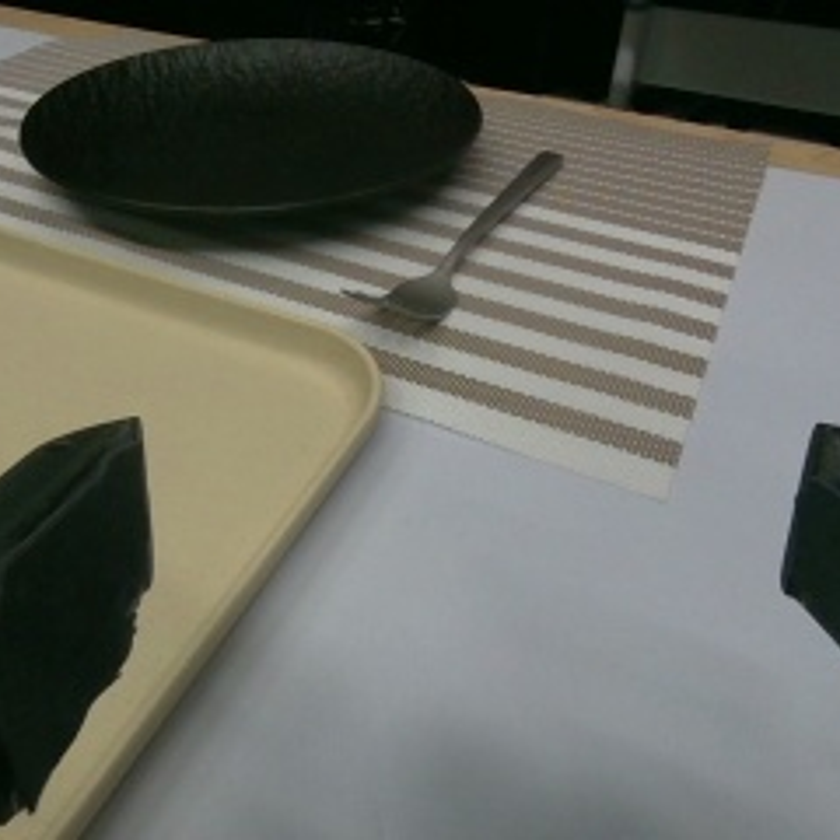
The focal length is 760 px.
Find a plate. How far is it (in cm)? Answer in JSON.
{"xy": [246, 117], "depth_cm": 38.1}
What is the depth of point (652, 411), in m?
0.23
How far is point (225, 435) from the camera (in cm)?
21.9
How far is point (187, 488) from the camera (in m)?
0.20
